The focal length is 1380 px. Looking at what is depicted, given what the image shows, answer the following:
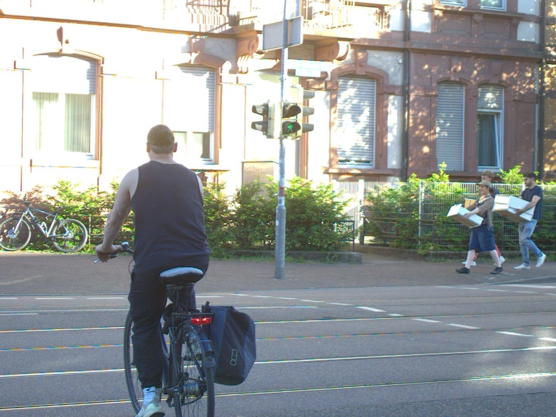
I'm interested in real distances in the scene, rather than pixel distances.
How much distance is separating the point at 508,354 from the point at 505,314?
416cm

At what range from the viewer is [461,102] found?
31768 millimetres

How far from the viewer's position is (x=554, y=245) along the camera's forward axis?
27.6 metres

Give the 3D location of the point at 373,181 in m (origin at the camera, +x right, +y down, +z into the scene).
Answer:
(2.12, -0.60, 30.58)

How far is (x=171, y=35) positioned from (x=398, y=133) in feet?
19.5

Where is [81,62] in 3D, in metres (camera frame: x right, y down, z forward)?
(-3.87, -2.86, 27.08)

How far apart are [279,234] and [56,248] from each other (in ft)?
13.9

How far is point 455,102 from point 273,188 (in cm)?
738

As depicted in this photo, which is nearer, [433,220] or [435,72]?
[433,220]

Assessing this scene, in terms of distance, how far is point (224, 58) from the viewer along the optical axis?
2863 cm

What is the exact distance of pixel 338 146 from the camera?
30.1m

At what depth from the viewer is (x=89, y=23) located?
26927 millimetres

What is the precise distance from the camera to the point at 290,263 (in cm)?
2248

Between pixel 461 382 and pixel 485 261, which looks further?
pixel 485 261

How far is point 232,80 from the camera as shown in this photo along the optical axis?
94.5 ft

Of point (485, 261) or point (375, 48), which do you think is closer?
point (485, 261)

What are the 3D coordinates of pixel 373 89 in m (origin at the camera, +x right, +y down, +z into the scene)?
(2.12, -2.63, 30.74)

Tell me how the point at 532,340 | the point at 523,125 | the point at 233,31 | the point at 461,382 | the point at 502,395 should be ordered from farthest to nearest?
the point at 523,125
the point at 233,31
the point at 532,340
the point at 461,382
the point at 502,395

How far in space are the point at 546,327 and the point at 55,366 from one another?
6.45m

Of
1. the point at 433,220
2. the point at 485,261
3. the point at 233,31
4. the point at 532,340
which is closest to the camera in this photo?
the point at 532,340

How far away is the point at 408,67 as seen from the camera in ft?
102

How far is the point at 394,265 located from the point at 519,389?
49.9 feet

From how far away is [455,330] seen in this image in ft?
48.1
